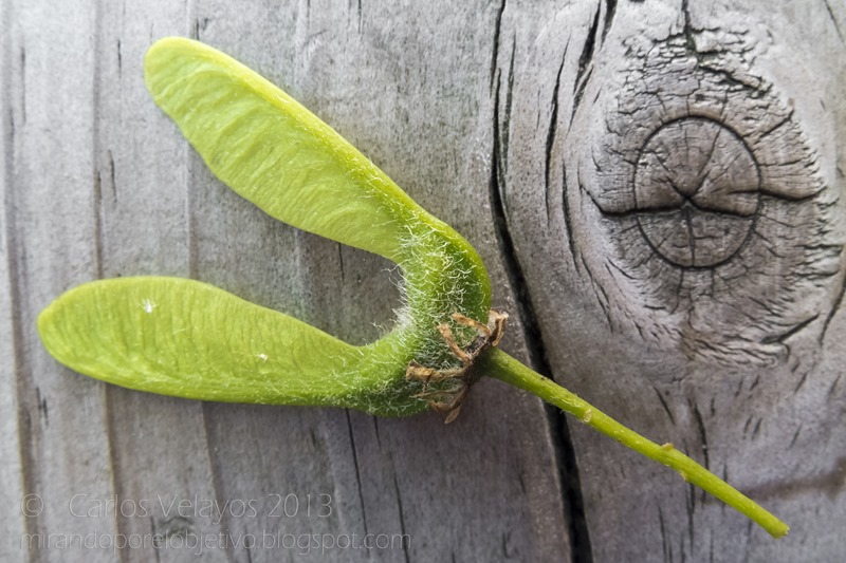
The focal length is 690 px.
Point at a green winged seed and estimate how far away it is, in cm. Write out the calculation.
Position in the image: (281, 344)
Opposite edges: (149, 86), (784, 524)
Span in the image = √((784 − 149)² + (524 − 86)²) = 771 px
Physical span ≈ 6.3 cm
Depth = focal length × physical span ÷ span in the image = 690 × 6.3 ÷ 771 = 5.6 cm
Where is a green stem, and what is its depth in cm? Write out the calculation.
Position in the image: (626, 435)
Opposite edges: (482, 355), (787, 528)
Span in the image = √((787 − 482)² + (528 − 355)²) = 351 px
Physical span ≈ 2.7 cm
Depth = focal length × physical span ÷ span in the image = 690 × 2.7 ÷ 351 = 5.3 cm
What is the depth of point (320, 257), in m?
0.060
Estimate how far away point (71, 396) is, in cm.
6.0
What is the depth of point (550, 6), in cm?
5.9
